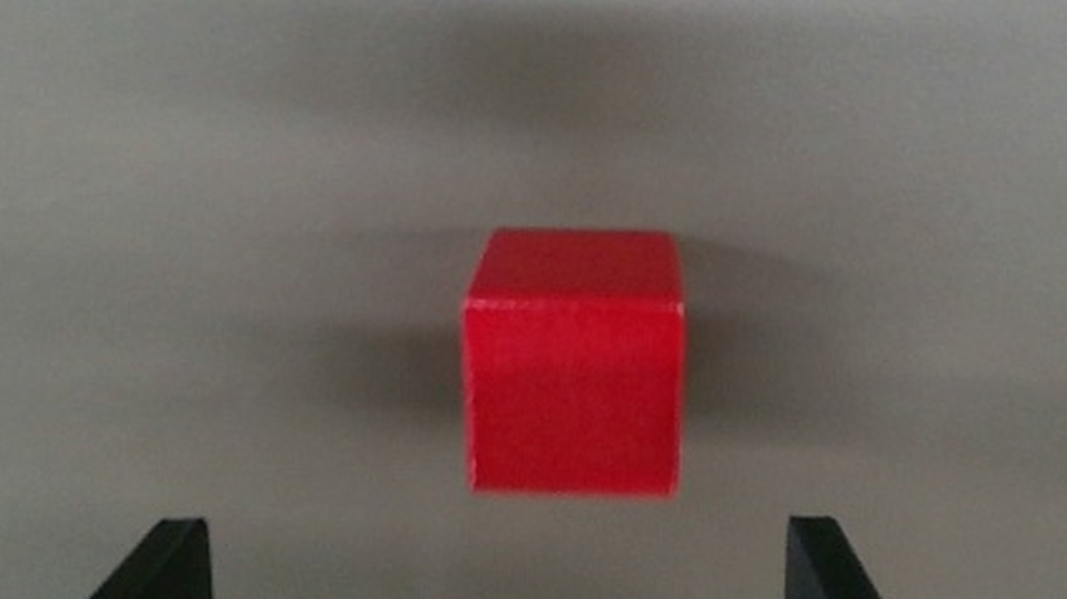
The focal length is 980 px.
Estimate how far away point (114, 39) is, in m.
0.252
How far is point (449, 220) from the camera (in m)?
0.260
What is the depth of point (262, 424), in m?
0.278
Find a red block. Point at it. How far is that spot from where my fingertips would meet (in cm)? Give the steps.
Where the fingertips would meet: pixel (500, 540), depth ≈ 16.4 cm
Red block: pixel (572, 313), depth ≈ 21.5 cm
Forward = object depth − fingertip depth = 21.5 − 16.4 = 5.1 cm
Right of the fingertips ≈ 1.3 cm
Down from the fingertips ≈ -3.1 cm
Total distance = √(forward² + right² + down²) = √(5.1² + 1.3² + (-3.1)²) = 6.1 cm
